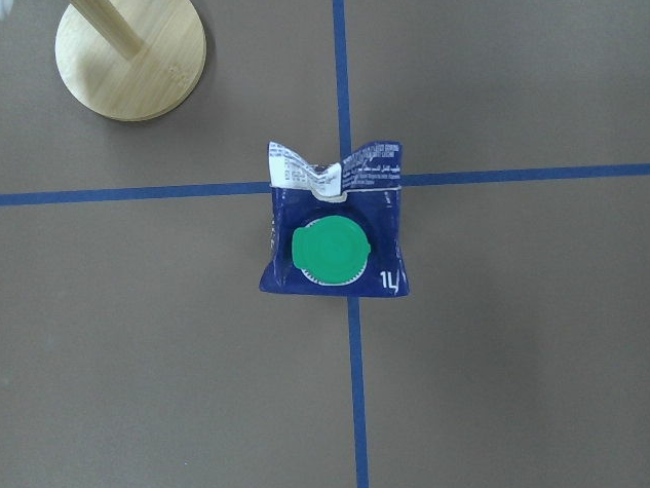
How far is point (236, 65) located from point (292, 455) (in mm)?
342

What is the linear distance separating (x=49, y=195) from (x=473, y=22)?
0.40m

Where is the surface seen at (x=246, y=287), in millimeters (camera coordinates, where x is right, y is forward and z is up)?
(-68, 414, -37)

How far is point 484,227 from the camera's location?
0.42 meters

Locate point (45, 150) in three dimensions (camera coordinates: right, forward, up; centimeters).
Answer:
(-24.4, 41.6, 8.2)

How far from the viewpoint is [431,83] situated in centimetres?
41.9

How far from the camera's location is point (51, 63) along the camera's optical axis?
41.8 cm

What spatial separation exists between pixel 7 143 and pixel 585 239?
0.51 meters

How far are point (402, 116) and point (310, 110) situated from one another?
0.08 meters

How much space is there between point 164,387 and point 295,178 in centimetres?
27.8

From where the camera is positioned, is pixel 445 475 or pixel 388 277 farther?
pixel 445 475

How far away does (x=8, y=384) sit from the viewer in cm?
41.1

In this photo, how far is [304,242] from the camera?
21.7 cm

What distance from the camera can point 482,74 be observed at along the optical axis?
1.376 ft

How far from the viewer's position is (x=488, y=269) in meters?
0.41

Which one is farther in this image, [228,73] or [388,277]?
[228,73]

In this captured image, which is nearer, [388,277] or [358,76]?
[388,277]

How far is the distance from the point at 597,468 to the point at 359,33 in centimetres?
43.2

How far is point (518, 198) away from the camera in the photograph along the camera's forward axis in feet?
1.37

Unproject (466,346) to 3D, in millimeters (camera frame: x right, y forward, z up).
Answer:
(123, 414, -89)

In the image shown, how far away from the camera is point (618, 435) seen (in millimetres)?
412
